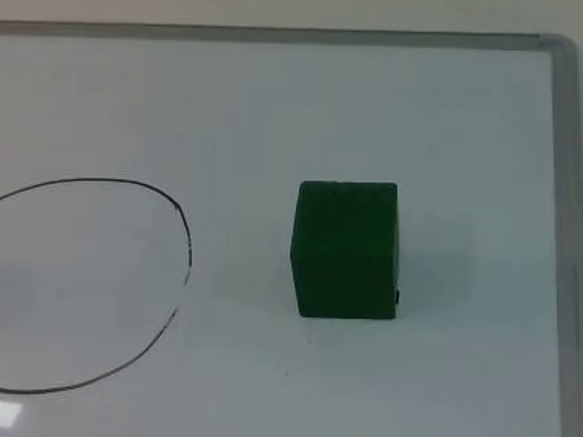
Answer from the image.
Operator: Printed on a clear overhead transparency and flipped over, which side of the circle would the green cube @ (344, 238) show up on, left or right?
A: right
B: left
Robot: B
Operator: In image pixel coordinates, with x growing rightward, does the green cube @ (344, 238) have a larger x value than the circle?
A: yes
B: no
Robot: A
